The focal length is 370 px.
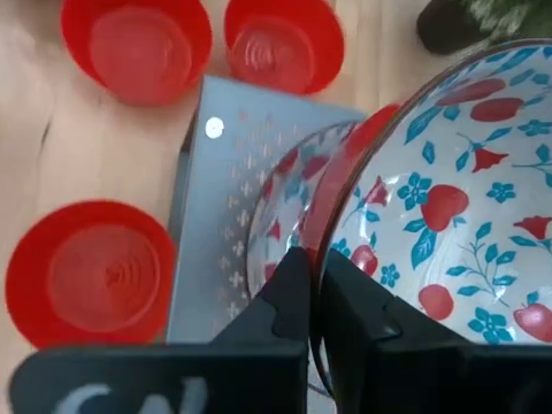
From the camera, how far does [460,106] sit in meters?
0.140

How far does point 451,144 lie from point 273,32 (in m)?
0.294

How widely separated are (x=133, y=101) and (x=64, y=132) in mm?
64

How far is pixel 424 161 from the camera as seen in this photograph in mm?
149

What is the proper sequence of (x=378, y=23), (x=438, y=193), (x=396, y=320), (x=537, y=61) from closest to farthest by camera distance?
1. (x=396, y=320)
2. (x=537, y=61)
3. (x=438, y=193)
4. (x=378, y=23)

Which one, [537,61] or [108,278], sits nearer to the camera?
[537,61]

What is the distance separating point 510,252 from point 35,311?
31.3cm

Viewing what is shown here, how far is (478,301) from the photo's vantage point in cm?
16.1

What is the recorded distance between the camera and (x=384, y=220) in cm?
15.0

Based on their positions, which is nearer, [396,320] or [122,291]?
[396,320]

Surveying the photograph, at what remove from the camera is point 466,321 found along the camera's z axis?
15.8 centimetres

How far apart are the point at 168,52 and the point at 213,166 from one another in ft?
0.679

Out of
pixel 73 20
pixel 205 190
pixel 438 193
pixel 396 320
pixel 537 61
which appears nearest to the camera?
pixel 396 320

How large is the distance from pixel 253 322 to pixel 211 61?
1.118 feet

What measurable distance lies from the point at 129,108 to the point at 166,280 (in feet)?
0.518

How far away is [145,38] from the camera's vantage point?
34.5 centimetres

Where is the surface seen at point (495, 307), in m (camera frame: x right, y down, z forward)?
(0.094, 0.043, 0.160)

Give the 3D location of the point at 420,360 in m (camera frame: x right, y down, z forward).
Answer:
(0.017, 0.018, 0.044)

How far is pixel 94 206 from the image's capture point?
28.5 cm

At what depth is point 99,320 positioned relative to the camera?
305 mm

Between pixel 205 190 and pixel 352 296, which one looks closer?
pixel 352 296

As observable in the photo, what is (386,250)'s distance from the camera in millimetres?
153

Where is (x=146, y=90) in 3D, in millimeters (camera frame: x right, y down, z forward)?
(-119, -107, 339)
